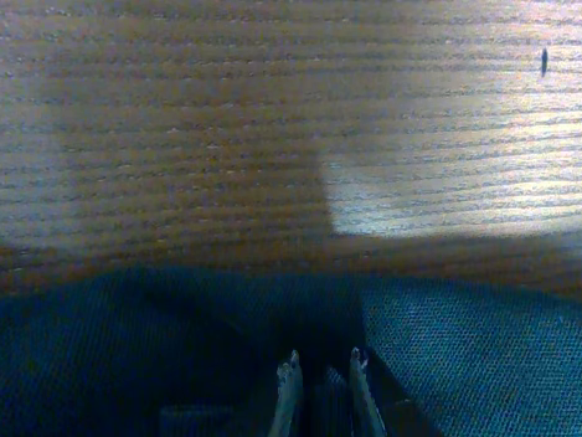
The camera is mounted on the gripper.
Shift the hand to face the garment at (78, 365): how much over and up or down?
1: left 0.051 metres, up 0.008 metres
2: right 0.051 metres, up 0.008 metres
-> 1
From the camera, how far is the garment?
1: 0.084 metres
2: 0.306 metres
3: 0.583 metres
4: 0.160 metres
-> 1
